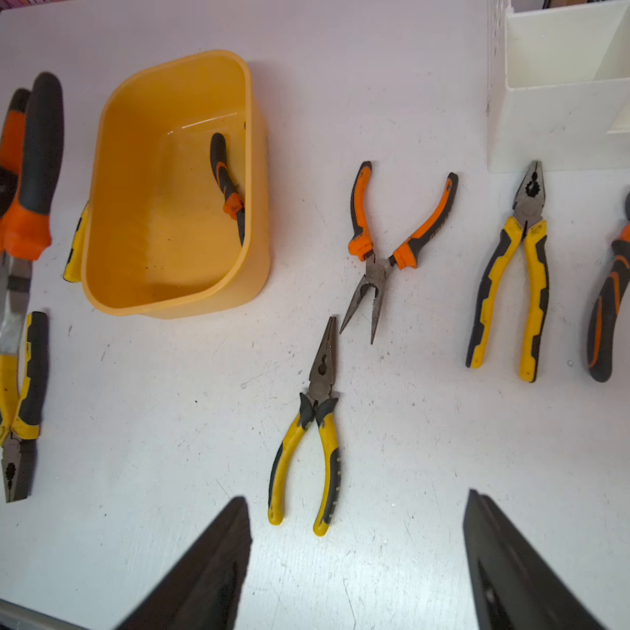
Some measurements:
**Question:** To touch the yellow blunt plier at (527, 212) and then the orange plier at (40, 153), should the gripper travel to the right or left?
A: left
B: right
**Answer:** A

**Question:** As the camera sees it, on which side, left or right, is the orange plier at (40, 153) free to be touched without a sideways swipe also catching the yellow blunt plier at (527, 212)?
A: right
B: left
**Answer:** B

